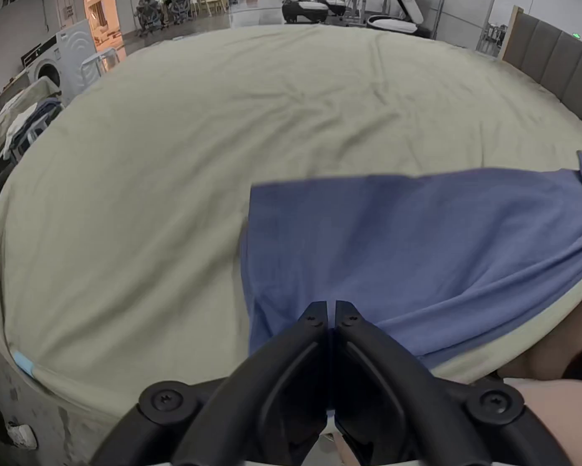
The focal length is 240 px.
How far do you reckon the spot at pixel (326, 197) is from the spot at pixel (390, 63) (cm)?

Approx. 46.7 cm.

closer one? the spot at pixel (390, 63) / the spot at pixel (239, 198)

The spot at pixel (239, 198).

Please determine whether the spot at pixel (480, 311) is closer to the camera than the spot at pixel (221, 54). Return a boolean.

True

Let me know whether the spot at pixel (203, 156) is farther from the camera than 10 cm. Return a boolean.

True

The spot at pixel (326, 197) — depth (cm)?

Approx. 19.6 cm.

Can you estimate how far the spot at pixel (442, 209) is from the spot at pixel (221, 54) (cm)?

Approx. 62.3 cm.

Let me know the depth of the spot at pixel (442, 209). [cm]

Approx. 17.8 cm.

